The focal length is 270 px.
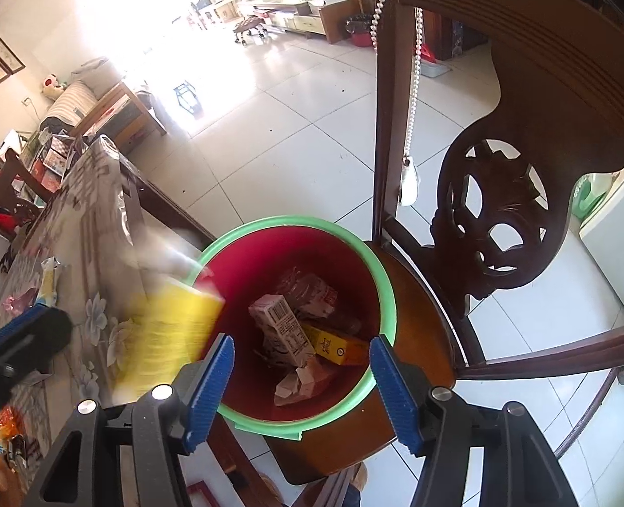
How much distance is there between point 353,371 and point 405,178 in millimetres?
316

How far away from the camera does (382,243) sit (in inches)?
20.91

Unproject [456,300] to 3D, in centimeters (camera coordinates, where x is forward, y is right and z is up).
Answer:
(37.4, 22.3, -6.8)

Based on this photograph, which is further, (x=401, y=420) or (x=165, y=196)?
(x=165, y=196)

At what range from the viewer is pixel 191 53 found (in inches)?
103.96

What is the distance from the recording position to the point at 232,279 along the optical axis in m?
0.365

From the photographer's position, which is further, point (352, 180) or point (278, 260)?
point (352, 180)

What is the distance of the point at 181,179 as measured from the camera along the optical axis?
1447 millimetres

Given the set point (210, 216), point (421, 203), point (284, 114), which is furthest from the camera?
point (284, 114)

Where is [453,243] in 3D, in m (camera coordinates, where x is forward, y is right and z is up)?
(0.329, 0.188, 0.015)

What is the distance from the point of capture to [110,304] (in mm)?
240

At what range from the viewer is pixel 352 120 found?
131.4 centimetres

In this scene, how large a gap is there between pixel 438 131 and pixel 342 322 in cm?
119.6

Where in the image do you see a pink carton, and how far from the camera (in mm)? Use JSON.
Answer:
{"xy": [283, 328], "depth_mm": 374}

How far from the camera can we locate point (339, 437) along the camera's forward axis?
16.20 inches

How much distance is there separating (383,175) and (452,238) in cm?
14.2

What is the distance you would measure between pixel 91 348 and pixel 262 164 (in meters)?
1.226

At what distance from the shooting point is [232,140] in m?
1.470

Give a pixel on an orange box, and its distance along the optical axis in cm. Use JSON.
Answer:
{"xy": [340, 350], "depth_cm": 36.8}

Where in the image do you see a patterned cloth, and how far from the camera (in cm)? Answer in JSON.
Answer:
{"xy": [92, 221], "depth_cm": 31.8}

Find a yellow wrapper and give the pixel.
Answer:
(172,328)
